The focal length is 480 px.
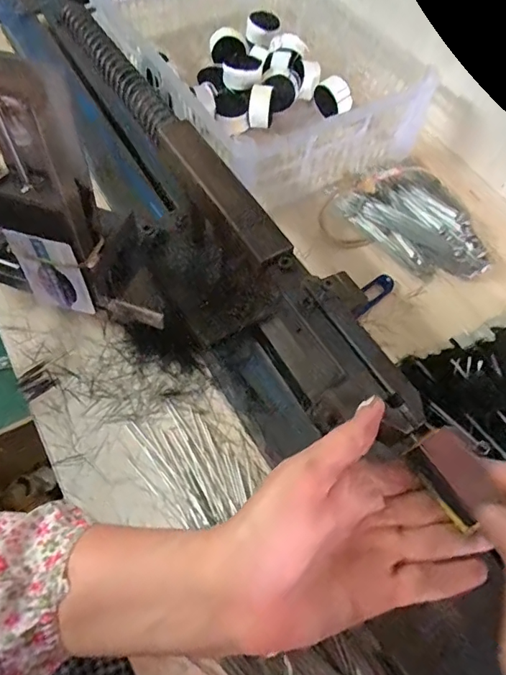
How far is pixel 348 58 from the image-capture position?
64.3 cm

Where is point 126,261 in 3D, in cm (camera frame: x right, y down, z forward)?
(-12.1, -7.3, 45.4)

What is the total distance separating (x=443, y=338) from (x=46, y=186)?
39.7 centimetres

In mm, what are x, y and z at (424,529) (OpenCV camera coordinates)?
(93, 104, 270)

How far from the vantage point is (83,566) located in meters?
0.252

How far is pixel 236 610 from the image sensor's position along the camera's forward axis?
23.0 cm

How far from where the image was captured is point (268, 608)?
0.229 metres

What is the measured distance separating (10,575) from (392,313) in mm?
411

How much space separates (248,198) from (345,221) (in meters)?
0.203

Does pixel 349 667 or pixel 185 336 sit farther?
pixel 185 336

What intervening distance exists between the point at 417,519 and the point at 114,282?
1.065ft

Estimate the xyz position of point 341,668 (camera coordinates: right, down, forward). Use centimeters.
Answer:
(6.1, 22.8, 34.5)

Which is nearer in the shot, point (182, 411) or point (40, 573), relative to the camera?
point (40, 573)

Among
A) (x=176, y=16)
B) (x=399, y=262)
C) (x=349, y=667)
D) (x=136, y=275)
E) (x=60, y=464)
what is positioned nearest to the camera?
(x=349, y=667)

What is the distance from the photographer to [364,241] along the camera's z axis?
0.557m

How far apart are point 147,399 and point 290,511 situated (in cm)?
24.9

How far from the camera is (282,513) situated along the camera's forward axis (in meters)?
0.232

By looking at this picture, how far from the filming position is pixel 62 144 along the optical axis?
298 millimetres

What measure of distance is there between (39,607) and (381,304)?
407 mm

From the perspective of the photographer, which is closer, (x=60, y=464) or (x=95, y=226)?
(x=95, y=226)

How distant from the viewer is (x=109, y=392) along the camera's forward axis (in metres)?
0.450

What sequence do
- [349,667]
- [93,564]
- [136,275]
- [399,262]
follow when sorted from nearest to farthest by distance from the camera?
[93,564]
[349,667]
[136,275]
[399,262]

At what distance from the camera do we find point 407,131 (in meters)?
0.586
